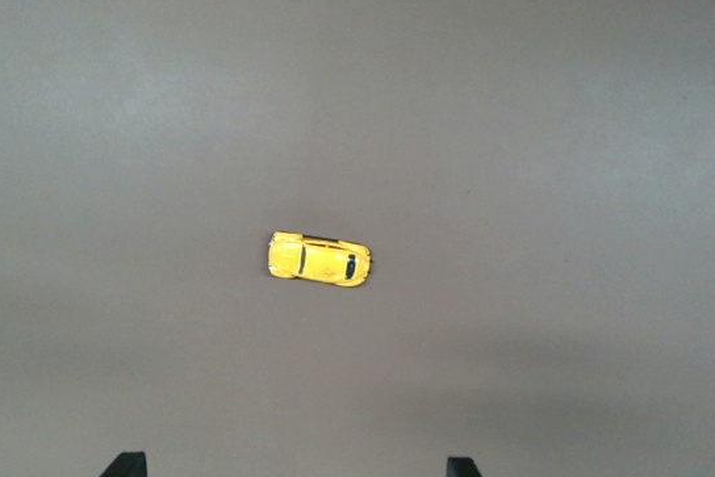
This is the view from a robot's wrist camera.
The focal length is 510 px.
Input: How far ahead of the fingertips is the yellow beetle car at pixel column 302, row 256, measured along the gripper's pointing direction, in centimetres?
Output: 36.1 centimetres
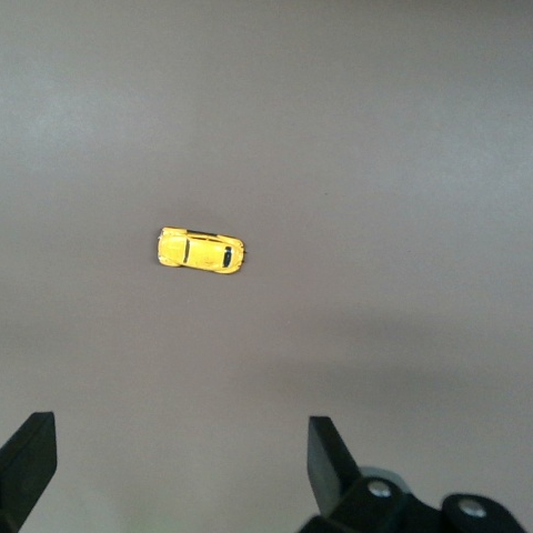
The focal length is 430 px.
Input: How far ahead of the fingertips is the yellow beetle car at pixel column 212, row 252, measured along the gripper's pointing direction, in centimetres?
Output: 35.8 centimetres
